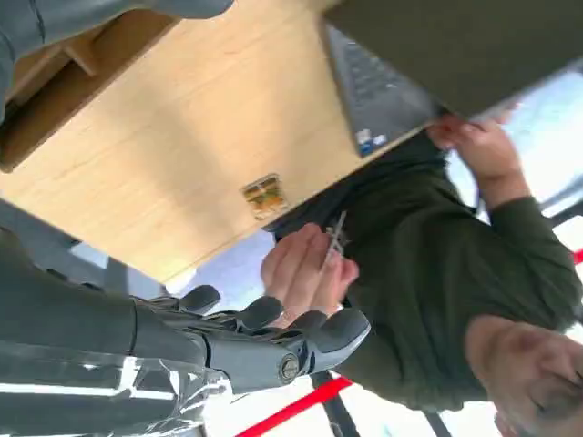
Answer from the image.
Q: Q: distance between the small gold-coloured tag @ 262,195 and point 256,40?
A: 24.8cm
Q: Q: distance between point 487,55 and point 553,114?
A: 211.7cm
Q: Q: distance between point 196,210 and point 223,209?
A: 4.4cm
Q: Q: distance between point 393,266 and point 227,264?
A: 140.1cm
